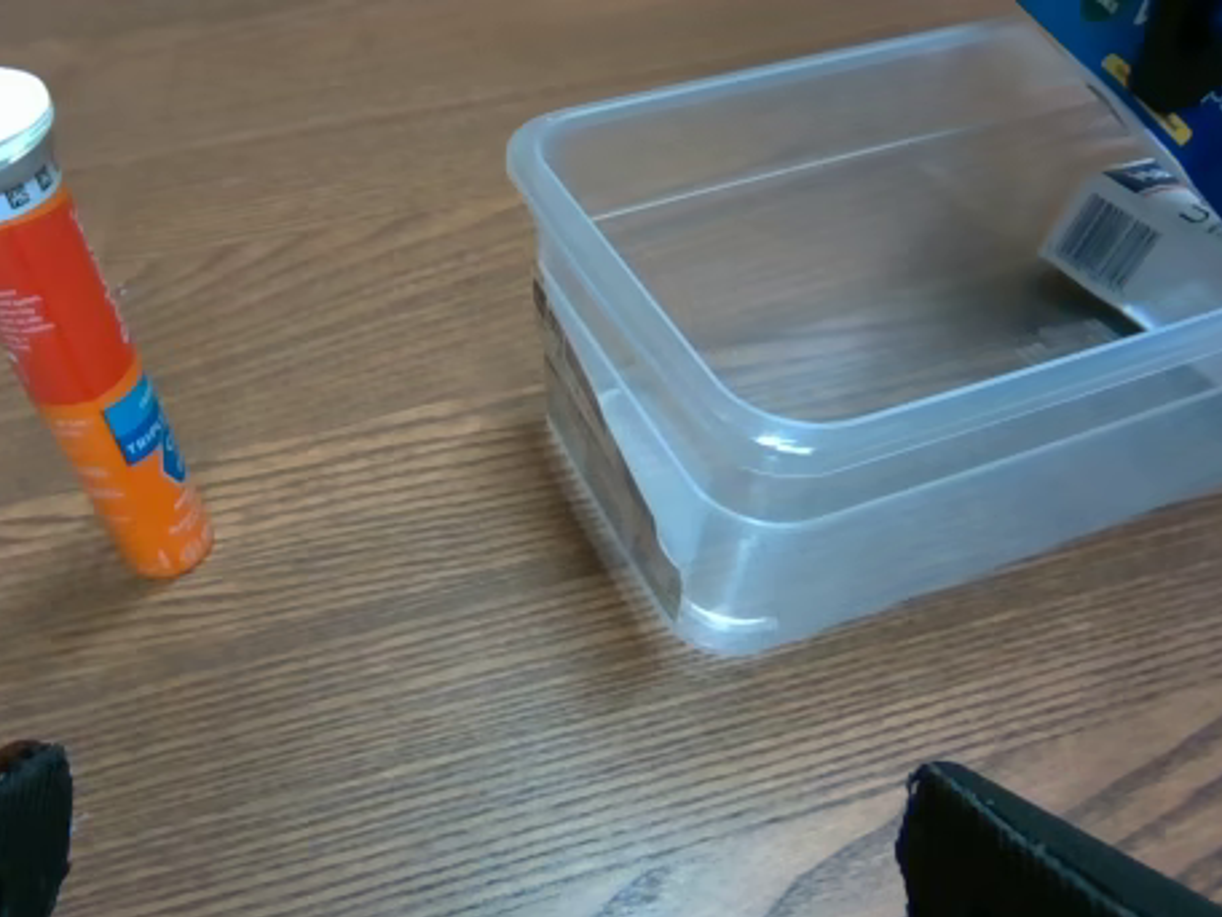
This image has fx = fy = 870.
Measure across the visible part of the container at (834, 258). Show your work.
True span ≈ 15.5 cm
Edges: (841, 52), (1011, 561)
Span in pixels = √((1011 - 841)² + (561 - 52)²) = 537 px
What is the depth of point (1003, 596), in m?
0.248
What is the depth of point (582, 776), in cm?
21.8
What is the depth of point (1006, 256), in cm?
35.0
